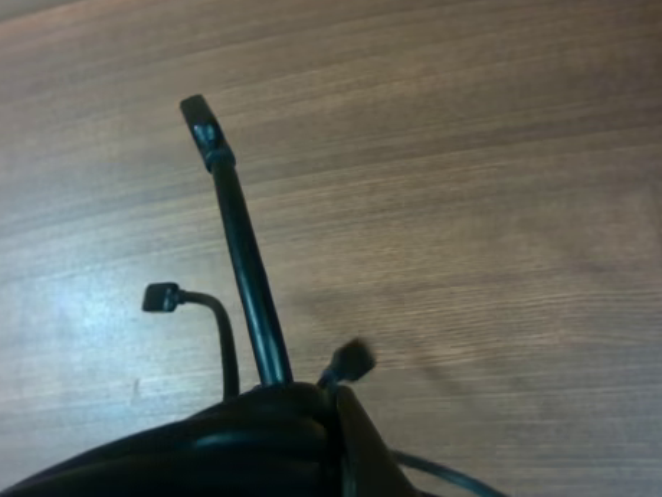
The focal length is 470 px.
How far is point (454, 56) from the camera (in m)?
0.368
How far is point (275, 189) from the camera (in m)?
0.369
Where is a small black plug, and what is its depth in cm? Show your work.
Location: (163, 293)
Endpoints: (144, 297), (180, 297)
Size in the image = 180 - 144 = 36 px
Real size ≈ 3.0 cm
Depth = focal length * real size / size in the image = 470 * 3.0 / 36 = 39.2 cm
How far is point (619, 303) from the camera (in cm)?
30.2
